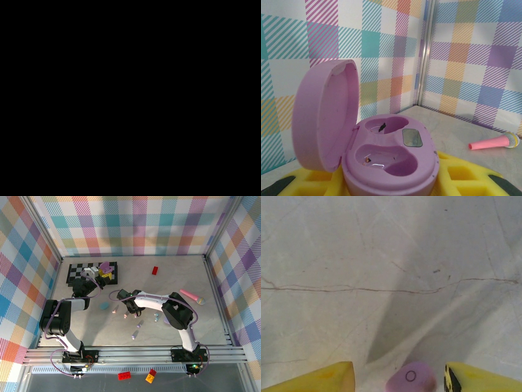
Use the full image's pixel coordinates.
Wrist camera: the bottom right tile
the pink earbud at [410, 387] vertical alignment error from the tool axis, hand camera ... 0.002 m down.
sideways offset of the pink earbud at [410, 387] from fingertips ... 0.004 m right.
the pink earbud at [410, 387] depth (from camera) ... 0.090 m.
